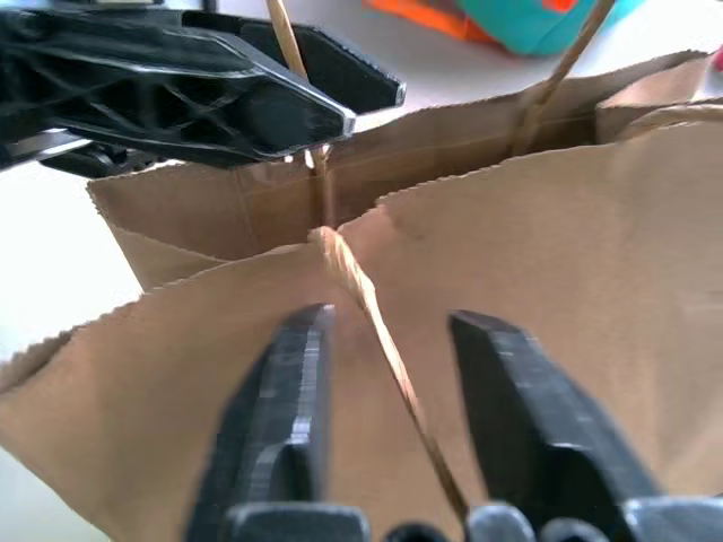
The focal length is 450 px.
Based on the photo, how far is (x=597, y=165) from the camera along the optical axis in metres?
0.13

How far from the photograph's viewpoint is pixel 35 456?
0.308 feet

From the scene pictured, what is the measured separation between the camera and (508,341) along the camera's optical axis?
0.08m

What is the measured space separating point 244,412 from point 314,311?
24mm

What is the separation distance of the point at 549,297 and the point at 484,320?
0.174 feet

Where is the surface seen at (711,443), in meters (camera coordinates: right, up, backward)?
(0.108, -0.052, -0.133)

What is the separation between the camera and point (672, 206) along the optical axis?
125mm

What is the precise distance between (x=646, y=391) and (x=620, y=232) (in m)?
0.05

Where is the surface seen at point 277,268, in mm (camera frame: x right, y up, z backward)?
(-18, 1, -105)

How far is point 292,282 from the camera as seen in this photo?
10.3 cm

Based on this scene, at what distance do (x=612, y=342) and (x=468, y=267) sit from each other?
55 millimetres

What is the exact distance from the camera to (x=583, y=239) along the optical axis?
13.0cm

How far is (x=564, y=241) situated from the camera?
0.13m

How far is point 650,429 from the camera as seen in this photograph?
0.444ft

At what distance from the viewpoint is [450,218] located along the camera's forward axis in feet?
0.40

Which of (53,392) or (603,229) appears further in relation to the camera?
(603,229)

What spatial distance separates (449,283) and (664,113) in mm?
75

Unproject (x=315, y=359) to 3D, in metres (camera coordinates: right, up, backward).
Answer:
(-0.006, -0.014, -0.071)

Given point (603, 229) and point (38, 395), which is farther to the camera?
point (603, 229)

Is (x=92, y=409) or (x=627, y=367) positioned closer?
(x=92, y=409)

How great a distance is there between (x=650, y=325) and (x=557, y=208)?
4.7 cm
